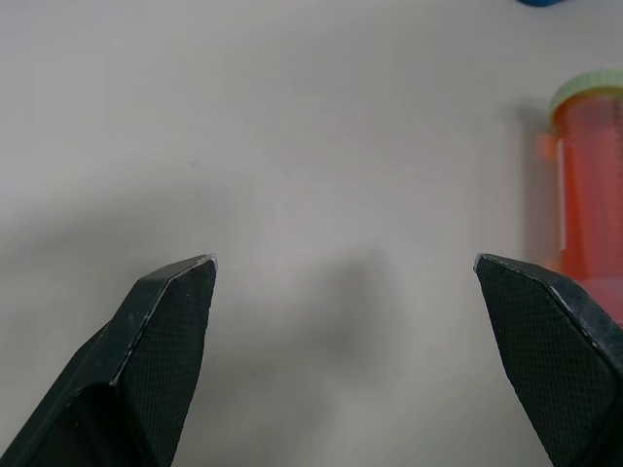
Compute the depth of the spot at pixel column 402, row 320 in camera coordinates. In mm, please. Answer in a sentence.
From the lens, the spot at pixel column 402, row 320 is about 133 mm away.
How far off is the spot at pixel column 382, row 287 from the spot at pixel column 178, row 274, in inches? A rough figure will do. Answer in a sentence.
The 3D distance between the spot at pixel column 178, row 274 and the spot at pixel column 382, row 287 comes to 3 in.
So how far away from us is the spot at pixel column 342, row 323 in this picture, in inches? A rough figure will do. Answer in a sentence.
Measured from the camera, the spot at pixel column 342, row 323 is 5 in away.
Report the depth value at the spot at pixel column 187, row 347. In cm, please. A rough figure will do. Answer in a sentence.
The spot at pixel column 187, row 347 has a depth from the camera of 8 cm.
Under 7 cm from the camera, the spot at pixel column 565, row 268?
No.
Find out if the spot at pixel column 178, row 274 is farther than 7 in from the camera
No.
